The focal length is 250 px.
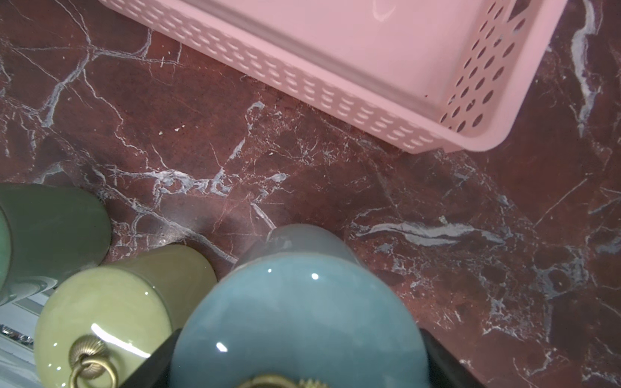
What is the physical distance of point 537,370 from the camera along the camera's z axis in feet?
0.76

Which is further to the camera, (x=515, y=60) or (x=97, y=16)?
(x=97, y=16)

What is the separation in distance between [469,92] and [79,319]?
280 millimetres

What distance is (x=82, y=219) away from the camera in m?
0.20

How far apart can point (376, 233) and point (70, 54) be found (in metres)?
0.32

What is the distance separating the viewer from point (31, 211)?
16.2cm

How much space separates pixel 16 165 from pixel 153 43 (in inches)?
6.56

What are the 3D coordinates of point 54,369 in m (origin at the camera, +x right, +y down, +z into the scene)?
(-0.141, 0.091, 0.131)

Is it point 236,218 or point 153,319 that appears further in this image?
point 236,218

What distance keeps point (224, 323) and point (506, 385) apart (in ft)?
0.93

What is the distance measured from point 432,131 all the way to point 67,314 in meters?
0.23

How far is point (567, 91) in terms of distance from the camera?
0.770 ft

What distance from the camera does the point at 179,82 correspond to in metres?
0.23

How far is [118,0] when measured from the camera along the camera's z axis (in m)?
0.19

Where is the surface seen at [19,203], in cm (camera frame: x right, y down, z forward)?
(-19.2, 0.6, 15.6)

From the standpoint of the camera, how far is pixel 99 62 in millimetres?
225

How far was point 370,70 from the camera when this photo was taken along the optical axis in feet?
0.75

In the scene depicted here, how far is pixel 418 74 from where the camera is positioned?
0.753ft

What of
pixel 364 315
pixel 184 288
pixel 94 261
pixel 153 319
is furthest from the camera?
pixel 94 261

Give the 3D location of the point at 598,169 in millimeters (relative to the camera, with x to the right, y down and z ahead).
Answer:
(252, -20, 234)

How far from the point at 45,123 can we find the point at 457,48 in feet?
1.25

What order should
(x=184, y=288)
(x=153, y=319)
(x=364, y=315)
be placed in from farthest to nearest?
(x=184, y=288), (x=153, y=319), (x=364, y=315)

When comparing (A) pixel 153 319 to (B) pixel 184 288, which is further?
(B) pixel 184 288
